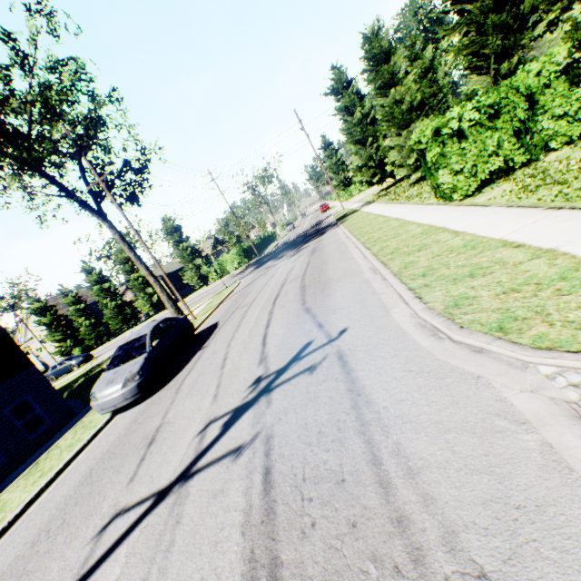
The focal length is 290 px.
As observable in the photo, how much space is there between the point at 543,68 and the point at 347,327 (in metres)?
9.95

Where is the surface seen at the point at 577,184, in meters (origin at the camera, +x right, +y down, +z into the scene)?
(5.92, -2.18, 5.98)

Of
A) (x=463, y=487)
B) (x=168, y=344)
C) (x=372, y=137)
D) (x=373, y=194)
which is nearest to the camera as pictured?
(x=463, y=487)

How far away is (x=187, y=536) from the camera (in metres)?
3.21

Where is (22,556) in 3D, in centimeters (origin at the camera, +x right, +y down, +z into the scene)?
(-426, 422, 461)

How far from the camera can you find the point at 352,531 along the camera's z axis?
93.2 inches

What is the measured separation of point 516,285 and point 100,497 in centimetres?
736

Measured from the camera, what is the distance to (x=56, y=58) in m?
17.8

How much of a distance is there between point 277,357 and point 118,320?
42925 mm

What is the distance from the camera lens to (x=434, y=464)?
251 centimetres

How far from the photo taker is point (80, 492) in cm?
551

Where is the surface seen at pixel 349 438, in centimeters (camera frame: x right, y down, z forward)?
(66, 165, 324)

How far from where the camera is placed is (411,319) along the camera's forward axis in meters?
4.89

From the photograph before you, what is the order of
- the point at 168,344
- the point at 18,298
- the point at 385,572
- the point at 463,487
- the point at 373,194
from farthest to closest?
1. the point at 18,298
2. the point at 373,194
3. the point at 168,344
4. the point at 463,487
5. the point at 385,572

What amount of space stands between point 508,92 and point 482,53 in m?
7.87

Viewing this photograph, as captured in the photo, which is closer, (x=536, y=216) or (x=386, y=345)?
(x=386, y=345)

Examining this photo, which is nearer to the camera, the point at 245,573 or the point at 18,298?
the point at 245,573

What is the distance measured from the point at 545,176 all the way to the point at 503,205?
5.60ft

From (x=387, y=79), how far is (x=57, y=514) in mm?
23685

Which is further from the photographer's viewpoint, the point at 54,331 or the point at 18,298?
the point at 18,298

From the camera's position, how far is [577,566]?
1.60 meters

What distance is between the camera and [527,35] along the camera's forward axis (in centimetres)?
1240

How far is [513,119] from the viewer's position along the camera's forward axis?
8.96 m
